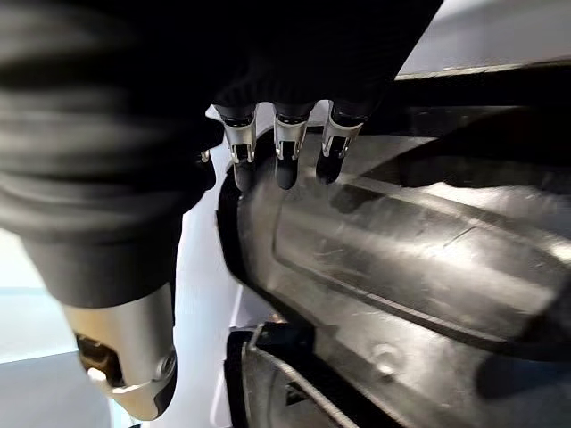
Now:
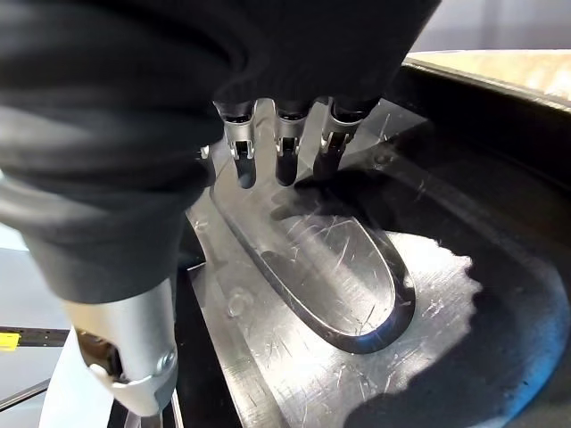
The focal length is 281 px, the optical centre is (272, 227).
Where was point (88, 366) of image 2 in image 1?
on the gripper
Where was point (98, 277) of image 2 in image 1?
on the gripper
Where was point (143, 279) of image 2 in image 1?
on the gripper
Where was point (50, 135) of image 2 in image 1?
on the gripper
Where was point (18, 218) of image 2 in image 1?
on the gripper
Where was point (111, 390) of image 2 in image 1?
on the gripper
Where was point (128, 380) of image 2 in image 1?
on the gripper
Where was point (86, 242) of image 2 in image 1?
on the gripper
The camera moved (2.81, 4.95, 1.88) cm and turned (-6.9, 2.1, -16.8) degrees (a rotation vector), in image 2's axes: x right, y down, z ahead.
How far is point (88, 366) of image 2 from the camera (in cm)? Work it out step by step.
Same point in image 1: it moves with the camera, so can't triangulate
Estimated depth ≈ 7.5 cm
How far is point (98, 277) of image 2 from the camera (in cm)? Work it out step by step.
Same point in image 1: it moves with the camera, so can't triangulate
Estimated depth ≈ 6.1 cm
